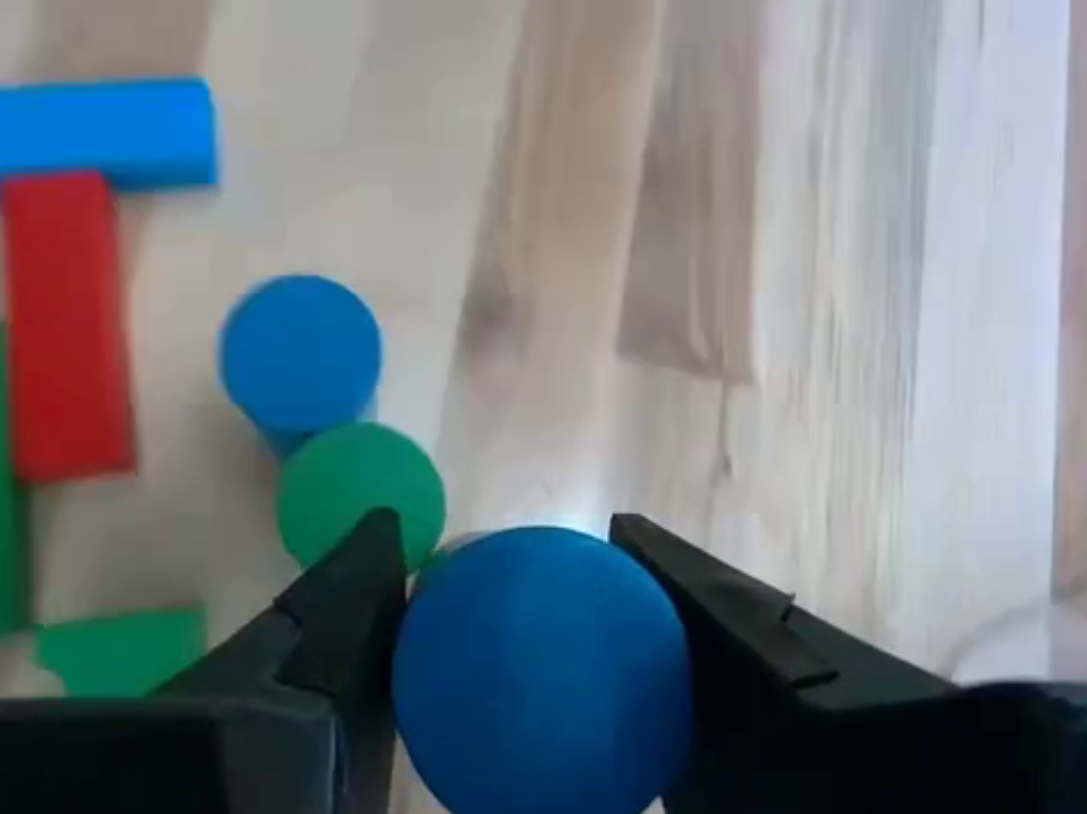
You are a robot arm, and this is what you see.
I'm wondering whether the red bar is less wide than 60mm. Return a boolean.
True
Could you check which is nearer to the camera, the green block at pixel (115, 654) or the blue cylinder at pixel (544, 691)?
The blue cylinder
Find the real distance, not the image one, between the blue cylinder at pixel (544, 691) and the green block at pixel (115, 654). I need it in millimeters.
113mm
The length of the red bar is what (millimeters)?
77mm
